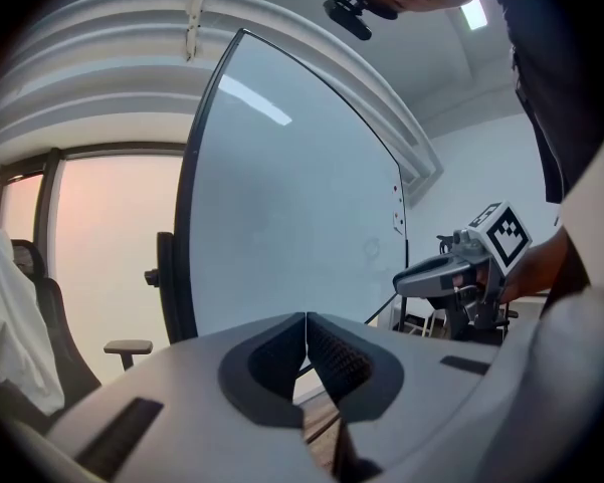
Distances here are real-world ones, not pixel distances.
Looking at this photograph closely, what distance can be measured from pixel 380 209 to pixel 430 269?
0.488 meters

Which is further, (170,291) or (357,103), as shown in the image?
(357,103)

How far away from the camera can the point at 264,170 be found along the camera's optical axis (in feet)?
0.806

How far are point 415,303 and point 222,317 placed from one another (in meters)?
1.890

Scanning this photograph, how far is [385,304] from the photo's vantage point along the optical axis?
63.7 centimetres

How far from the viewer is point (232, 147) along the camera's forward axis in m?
0.207

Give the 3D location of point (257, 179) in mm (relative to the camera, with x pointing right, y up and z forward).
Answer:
(-74, 104, 238)

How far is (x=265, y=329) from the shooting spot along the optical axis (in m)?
0.077

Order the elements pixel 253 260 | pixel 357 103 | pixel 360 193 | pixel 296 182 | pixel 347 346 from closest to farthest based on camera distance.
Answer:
pixel 347 346
pixel 253 260
pixel 296 182
pixel 360 193
pixel 357 103

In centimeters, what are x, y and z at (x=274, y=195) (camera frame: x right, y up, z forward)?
(-4.8, 8.2, 26.0)

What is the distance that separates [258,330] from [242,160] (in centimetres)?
24.3

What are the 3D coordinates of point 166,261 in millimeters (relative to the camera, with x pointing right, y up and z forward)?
(-163, -24, 146)

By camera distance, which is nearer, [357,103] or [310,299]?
[310,299]

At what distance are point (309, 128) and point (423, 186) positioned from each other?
6.892 feet

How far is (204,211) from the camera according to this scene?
186 millimetres

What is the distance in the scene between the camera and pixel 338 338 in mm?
70

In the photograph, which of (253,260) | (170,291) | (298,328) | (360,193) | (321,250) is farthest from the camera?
(360,193)

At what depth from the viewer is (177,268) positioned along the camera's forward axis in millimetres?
158

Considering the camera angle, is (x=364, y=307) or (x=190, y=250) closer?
(x=190, y=250)

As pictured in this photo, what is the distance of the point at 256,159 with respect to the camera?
0.236 metres

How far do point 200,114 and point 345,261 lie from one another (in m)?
0.440

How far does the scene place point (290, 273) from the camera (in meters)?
0.279

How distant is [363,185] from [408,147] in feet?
3.894
